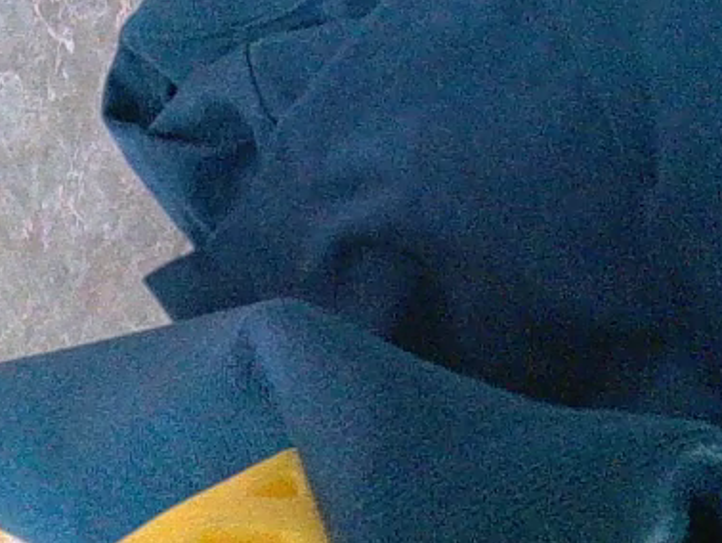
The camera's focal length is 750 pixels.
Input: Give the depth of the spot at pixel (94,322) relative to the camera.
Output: 0.377 meters
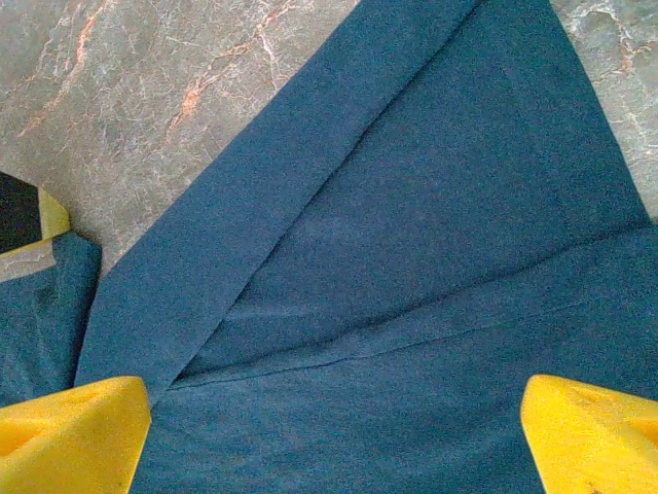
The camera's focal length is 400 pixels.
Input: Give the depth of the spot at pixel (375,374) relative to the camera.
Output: 0.200 meters
